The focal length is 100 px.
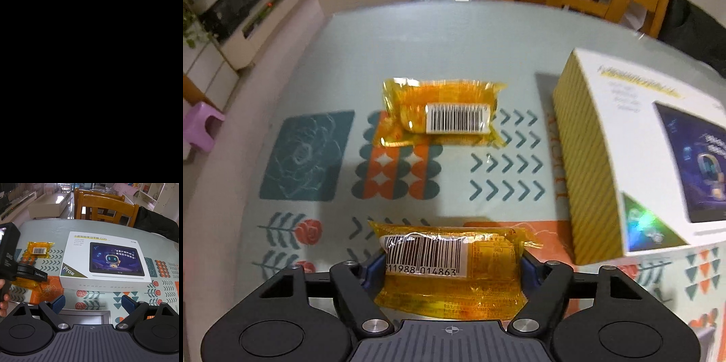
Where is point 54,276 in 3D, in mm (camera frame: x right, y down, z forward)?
(-112, 13, 311)

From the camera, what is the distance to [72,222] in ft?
1.581

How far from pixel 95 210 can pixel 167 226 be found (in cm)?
57.4

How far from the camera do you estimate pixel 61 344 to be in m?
0.042

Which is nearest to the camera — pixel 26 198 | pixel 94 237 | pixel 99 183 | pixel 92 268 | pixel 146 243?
pixel 92 268

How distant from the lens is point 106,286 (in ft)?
0.889

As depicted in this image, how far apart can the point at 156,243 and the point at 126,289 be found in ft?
1.342

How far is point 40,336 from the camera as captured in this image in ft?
0.145

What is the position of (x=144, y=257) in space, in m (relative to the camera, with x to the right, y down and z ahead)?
(0.246, -0.066, 0.406)

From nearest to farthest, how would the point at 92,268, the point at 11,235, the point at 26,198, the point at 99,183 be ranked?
the point at 11,235, the point at 92,268, the point at 26,198, the point at 99,183

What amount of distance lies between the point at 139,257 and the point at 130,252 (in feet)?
0.101

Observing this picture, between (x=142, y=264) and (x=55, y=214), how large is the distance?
6.588 ft

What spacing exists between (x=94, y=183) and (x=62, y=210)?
231.5cm

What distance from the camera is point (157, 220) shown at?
1.800 feet

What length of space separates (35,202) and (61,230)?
6.518 feet

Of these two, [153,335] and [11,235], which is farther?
[11,235]

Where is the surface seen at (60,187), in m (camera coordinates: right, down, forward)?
(-0.848, -2.353, 2.029)

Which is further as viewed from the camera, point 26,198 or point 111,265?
point 26,198

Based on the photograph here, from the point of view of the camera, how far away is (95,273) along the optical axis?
0.250 meters

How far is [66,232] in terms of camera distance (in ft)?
1.408

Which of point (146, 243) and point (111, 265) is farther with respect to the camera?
point (146, 243)

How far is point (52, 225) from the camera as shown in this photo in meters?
0.455

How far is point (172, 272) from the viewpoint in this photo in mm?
384
